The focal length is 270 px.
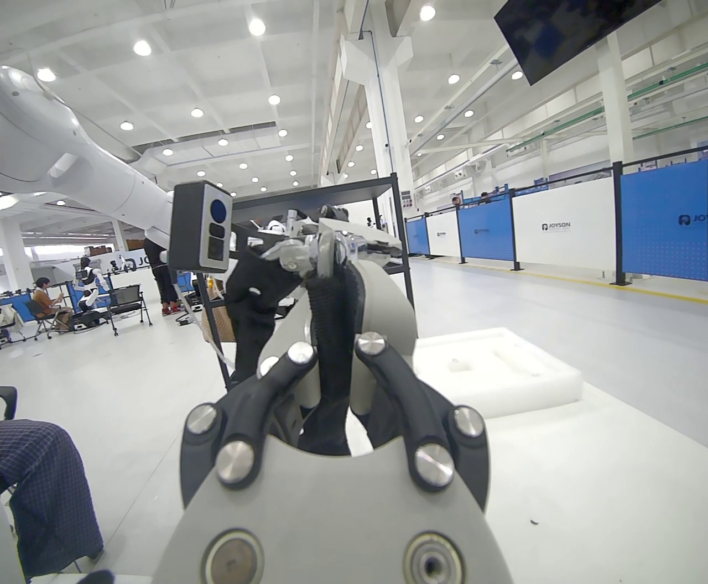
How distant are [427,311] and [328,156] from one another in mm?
4621

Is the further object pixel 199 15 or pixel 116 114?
pixel 116 114

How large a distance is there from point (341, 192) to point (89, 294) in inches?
209.38

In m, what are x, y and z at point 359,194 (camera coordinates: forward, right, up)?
(1.077, 0.066, 0.366)

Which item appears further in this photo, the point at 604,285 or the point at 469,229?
the point at 469,229

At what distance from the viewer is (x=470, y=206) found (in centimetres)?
429.2

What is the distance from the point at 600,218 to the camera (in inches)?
97.89

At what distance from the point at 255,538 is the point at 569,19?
11.164 feet

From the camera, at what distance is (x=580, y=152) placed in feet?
12.427

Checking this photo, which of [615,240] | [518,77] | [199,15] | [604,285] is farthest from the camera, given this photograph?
[518,77]

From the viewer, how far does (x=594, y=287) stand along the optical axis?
2600 millimetres

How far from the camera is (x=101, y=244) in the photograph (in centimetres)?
562.1

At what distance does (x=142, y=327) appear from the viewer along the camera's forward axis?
381.6cm

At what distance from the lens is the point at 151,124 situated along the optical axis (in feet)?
14.850

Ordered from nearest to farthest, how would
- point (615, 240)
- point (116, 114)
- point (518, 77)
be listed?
point (615, 240) → point (518, 77) → point (116, 114)

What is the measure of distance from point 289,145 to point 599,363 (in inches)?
253.21

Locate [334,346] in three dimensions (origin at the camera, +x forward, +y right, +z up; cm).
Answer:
(10.9, -0.4, -2.5)

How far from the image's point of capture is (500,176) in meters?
5.233

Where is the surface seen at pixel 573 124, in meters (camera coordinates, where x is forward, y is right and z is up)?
(3.729, 3.542, 2.462)

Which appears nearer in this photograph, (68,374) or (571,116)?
(68,374)

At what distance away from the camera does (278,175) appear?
20.405 feet

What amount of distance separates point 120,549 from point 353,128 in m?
5.967

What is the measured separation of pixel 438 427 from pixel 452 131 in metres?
6.750
